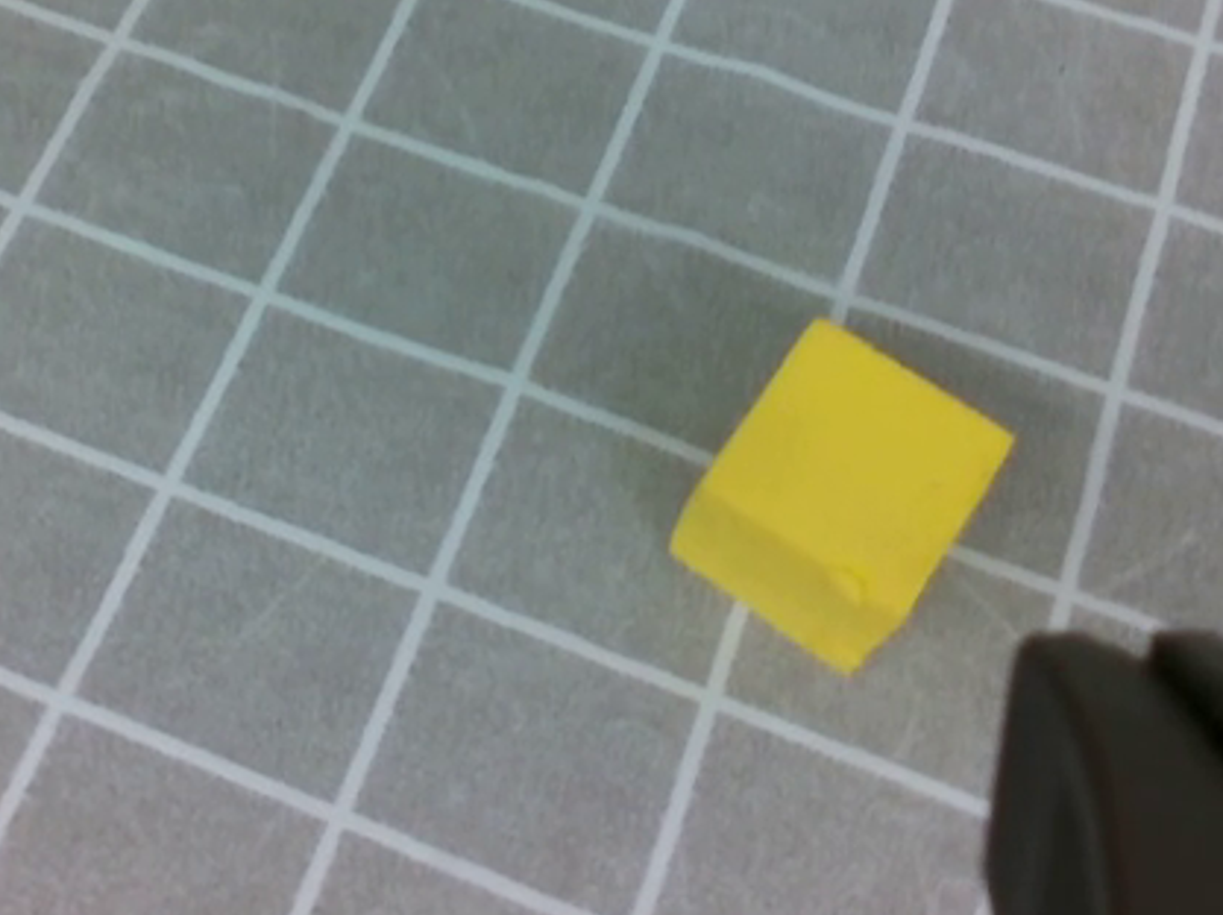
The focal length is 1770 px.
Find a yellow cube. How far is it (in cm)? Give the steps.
Pixel: (851, 476)
Opposite edges: (760, 615), (918, 378)
Apparent size = √((918 - 760)² + (615 - 378)²) = 285 px
True size ≈ 4.6 cm
Depth = focal length × true size / apparent size = 1770 × 4.6 / 285 = 28.6 cm
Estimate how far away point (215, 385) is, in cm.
30.6
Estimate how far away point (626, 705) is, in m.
0.284
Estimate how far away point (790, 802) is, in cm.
27.8
